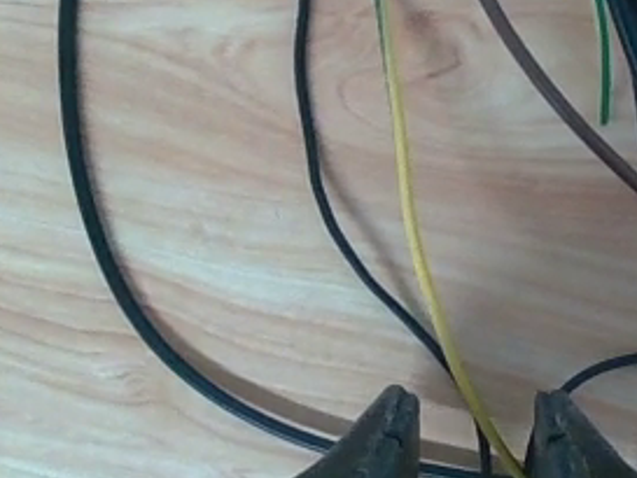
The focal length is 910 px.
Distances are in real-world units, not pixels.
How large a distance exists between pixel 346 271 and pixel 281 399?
0.026 metres

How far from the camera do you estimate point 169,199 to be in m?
0.167

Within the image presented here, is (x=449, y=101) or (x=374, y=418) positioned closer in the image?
(x=374, y=418)

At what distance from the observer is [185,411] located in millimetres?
169

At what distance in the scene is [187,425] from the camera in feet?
0.554

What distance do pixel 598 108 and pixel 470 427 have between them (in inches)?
2.31

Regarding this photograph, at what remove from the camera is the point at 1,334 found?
0.583ft

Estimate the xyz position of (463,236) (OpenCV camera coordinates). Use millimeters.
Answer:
(25, 0, 153)

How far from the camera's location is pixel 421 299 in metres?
0.155

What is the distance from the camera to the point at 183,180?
0.166 m

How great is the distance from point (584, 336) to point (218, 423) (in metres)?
0.067

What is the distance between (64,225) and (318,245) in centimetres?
4.7

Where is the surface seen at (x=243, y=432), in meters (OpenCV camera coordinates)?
(-0.013, 0.035, 0.166)

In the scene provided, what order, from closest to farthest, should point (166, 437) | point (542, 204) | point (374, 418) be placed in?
point (374, 418) < point (542, 204) < point (166, 437)

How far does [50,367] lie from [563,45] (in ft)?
0.355

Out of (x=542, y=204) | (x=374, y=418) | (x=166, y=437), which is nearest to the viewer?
(x=374, y=418)

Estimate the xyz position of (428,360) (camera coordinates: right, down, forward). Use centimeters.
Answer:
(1.9, 2.1, 15.6)

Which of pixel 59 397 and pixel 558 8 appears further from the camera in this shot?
pixel 59 397

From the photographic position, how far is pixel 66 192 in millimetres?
172

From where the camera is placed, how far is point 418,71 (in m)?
0.153

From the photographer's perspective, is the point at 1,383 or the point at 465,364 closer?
the point at 465,364

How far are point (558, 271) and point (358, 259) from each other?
0.034 metres

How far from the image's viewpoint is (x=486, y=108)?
15.0 cm
